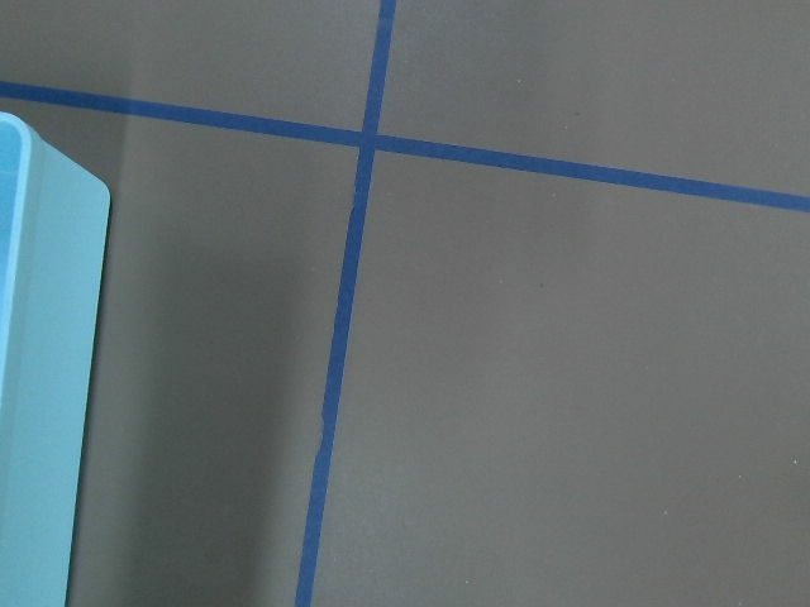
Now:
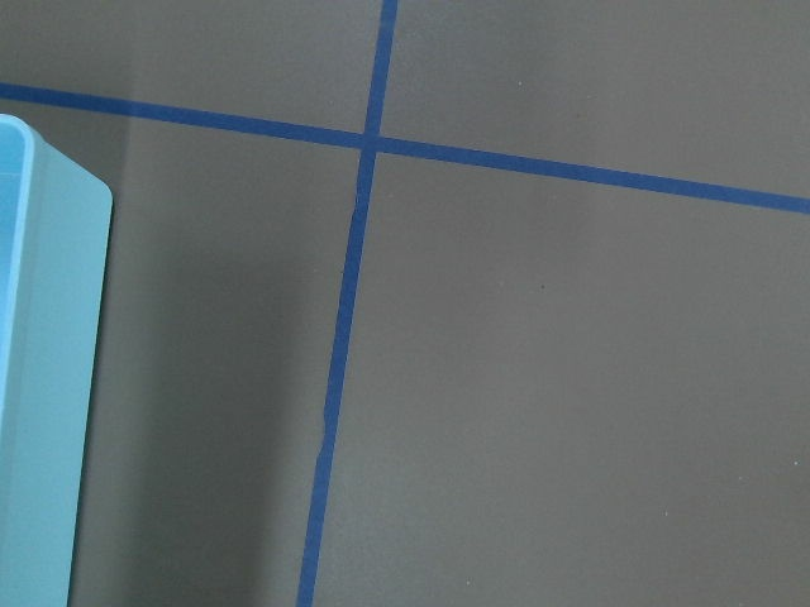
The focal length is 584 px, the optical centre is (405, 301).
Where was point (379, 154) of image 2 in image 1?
[377, 152]
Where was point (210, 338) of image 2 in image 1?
[208, 337]
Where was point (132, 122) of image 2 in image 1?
[130, 120]
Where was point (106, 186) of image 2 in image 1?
[104, 184]
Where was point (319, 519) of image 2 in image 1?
[318, 518]
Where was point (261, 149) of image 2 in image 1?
[259, 148]
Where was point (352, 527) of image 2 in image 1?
[351, 527]
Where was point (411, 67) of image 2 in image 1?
[410, 65]
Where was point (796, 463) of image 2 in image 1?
[796, 462]
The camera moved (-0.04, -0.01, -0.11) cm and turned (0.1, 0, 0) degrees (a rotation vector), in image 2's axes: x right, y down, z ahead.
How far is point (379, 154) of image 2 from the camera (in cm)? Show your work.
In image 1: (377, 152)
Lens distortion: small
Corrected for the turn = (377, 152) rotated by (-0.1, 0, 0) degrees = (377, 153)
Parallax in x = 377 - 379 = -2 px, too small to triangulate
Depth ≈ 38.9 cm
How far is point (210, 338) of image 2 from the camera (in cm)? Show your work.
In image 1: (208, 337)
Lens distortion: small
Corrected for the turn = (208, 337) rotated by (-0.1, 0, 0) degrees = (208, 338)
Parallax in x = 208 - 210 = -2 px, too small to triangulate
Depth ≈ 38.2 cm
